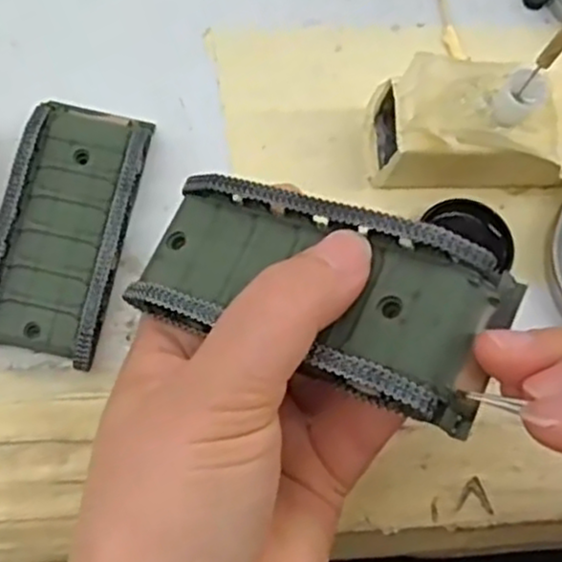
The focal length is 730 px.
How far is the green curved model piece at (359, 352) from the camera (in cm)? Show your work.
Endpoints: (157, 247), (488, 379)
Real size ~ 9.4 cm
Size in the image = sqrt((488 - 157)**2 + (379 - 247)**2) = 356 px
Depth = focal length * real size / size in the image = 730 * 9.4 / 356 = 19.3 cm
